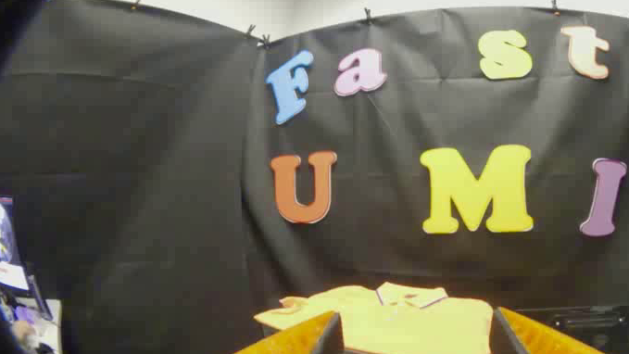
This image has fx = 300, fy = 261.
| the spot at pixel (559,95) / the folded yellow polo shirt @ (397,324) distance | 87.7 cm |
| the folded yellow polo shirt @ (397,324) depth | 44.9 cm |
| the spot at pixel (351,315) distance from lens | 51.3 cm |
